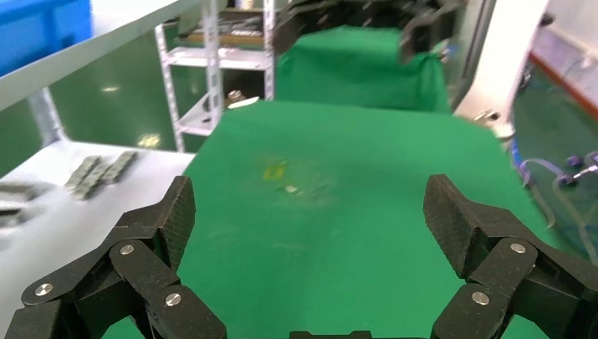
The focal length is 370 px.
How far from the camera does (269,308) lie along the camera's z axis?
44.0cm

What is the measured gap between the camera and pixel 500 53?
1.726 meters

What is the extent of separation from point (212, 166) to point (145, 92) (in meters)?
2.420

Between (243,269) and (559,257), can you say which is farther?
(243,269)

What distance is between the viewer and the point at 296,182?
0.638 m

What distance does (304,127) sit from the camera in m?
0.791

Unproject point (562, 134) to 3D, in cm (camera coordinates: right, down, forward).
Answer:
(181.0, -24.3, 256.3)

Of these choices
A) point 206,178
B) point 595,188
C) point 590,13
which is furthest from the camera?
point 590,13

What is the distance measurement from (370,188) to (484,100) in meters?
1.491

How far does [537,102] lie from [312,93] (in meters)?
2.389

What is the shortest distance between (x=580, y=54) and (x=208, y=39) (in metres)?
3.345

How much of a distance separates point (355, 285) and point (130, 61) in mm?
3421

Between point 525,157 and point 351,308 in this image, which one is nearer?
point 351,308

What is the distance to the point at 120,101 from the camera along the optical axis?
2628mm

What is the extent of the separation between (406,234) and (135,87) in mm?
2820

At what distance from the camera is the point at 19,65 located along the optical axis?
311 mm

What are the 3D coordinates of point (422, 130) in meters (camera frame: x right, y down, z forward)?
(0.265, -0.083, 0.792)

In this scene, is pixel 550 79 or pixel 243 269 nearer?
pixel 243 269

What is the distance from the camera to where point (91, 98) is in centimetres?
266.4

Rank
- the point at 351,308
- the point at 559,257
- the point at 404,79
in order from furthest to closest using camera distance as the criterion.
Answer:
1. the point at 404,79
2. the point at 351,308
3. the point at 559,257

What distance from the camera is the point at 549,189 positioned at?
82.10 inches

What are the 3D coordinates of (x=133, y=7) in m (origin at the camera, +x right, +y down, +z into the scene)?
(-0.236, -0.230, 0.501)

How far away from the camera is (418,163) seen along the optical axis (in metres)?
0.697
